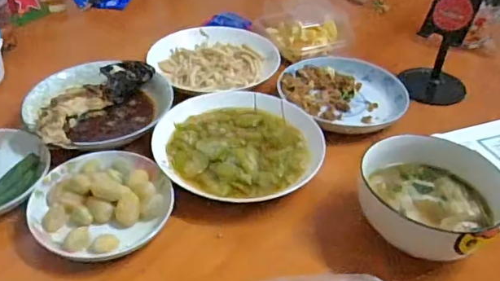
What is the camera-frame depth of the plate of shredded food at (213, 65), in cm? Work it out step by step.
Edges: (147, 62), (277, 48)
Physical span across the view ≈ 21.2 cm
Apparent span = √((277 − 147)² + (62 − 48)²) = 131 px
Focal length ≈ 490 px
Depth = focal length × physical span / apparent span = 490 × 21.2 / 131 = 79.3 cm
